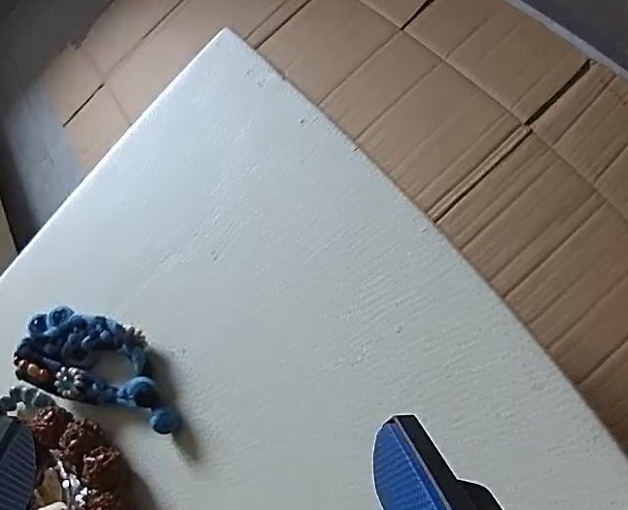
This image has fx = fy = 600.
Looking through the camera, the spot at column 401, row 16 is about 0.803 m away.
Looking through the camera, the spot at column 287, row 7 is about 0.921 m away.
Looking through the camera, the spot at column 316, row 145 is about 0.230 m away.
Looking through the camera, the spot at column 554, row 56 is about 0.672 m away.
